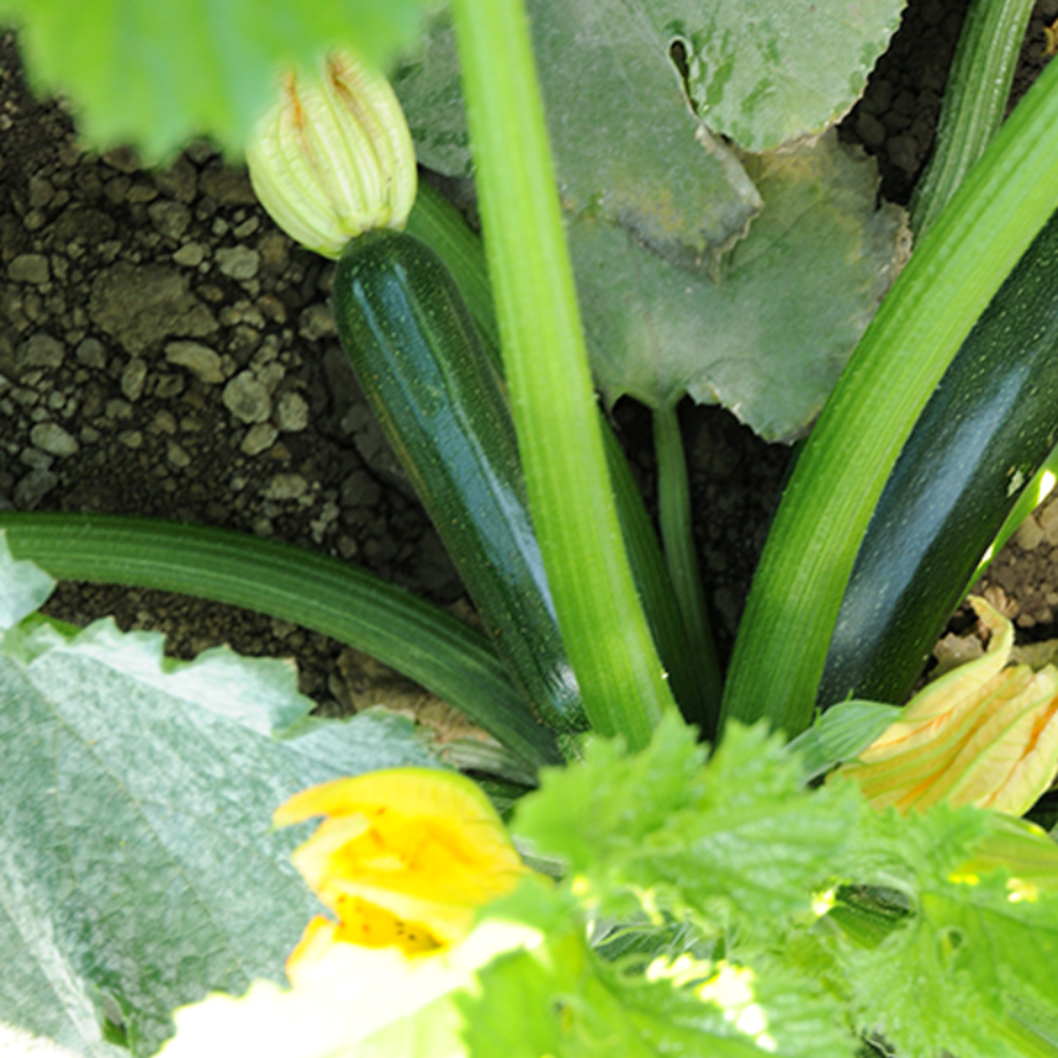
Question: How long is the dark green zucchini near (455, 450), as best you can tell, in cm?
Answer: Approximately 18.6cm

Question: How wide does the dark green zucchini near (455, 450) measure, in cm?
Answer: Approximately 3.9cm

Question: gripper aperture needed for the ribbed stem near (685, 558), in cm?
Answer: Approximately 1.2cm

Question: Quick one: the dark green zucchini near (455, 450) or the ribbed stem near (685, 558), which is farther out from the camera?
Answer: The ribbed stem

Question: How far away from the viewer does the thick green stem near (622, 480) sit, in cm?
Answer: Approximately 72.1cm

